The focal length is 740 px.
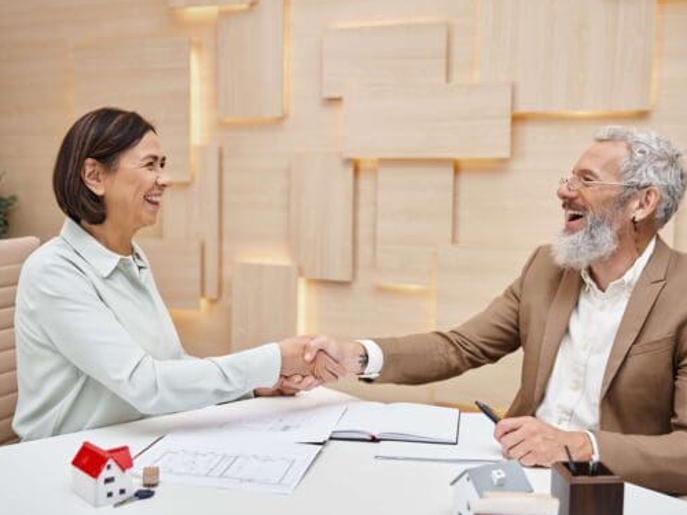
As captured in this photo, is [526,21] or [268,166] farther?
[268,166]

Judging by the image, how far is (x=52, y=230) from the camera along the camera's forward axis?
3.73 meters

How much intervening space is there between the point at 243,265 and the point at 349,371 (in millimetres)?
1339

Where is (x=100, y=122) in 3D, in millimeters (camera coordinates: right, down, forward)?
(-636, -353, 1951)

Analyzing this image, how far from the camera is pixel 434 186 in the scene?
2.87 meters

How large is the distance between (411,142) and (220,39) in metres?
1.01

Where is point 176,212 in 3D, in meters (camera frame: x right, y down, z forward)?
(-0.77, -0.21, 3.43)

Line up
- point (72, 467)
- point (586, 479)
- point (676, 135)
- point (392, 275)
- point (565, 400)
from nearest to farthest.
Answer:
1. point (586, 479)
2. point (72, 467)
3. point (565, 400)
4. point (676, 135)
5. point (392, 275)

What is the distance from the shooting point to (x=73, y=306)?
1691 millimetres

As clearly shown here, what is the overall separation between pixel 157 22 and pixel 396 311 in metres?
1.73

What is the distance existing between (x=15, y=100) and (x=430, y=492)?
329 cm

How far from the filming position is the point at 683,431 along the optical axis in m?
1.60

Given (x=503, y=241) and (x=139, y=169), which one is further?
(x=503, y=241)

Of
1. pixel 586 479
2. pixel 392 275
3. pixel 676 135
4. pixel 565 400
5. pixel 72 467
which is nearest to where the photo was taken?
pixel 586 479

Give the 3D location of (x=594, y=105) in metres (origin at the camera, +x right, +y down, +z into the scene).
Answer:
(0.88, -0.53, 2.58)

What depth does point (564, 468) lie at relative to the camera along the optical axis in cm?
112

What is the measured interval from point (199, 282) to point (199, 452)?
1919 millimetres

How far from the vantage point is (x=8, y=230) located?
3.83m

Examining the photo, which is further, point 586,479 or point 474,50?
point 474,50

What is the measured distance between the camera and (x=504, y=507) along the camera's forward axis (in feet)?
3.37

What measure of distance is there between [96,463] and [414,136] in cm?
193

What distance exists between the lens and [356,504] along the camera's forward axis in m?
1.29

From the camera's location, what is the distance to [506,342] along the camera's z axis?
2.23 metres
